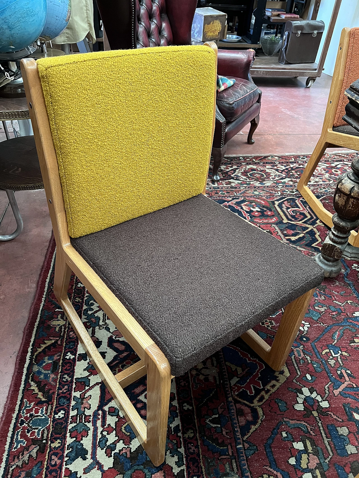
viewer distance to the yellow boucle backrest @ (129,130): 114.3 centimetres.
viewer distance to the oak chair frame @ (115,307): 103.9 centimetres.
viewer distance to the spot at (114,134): 112.1 centimetres.
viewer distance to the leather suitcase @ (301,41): 371.3 centimetres.
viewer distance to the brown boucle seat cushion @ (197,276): 110.6 centimetres.
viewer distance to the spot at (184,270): 111.8 centimetres.
